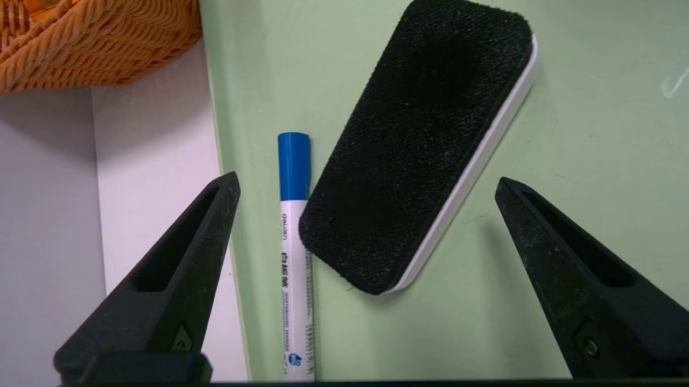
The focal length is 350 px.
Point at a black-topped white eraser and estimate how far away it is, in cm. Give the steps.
Location: (414, 139)
Opposite edges: (354, 109), (481, 173)
Apparent size = √((481 − 354)² + (173 − 109)²) = 142 px
Real size ≈ 6.1 cm
Depth = focal length × real size / apparent size = 350 × 6.1 / 142 = 15.0 cm
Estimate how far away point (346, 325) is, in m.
0.183
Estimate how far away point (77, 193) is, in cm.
29.3
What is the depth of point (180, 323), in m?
0.075
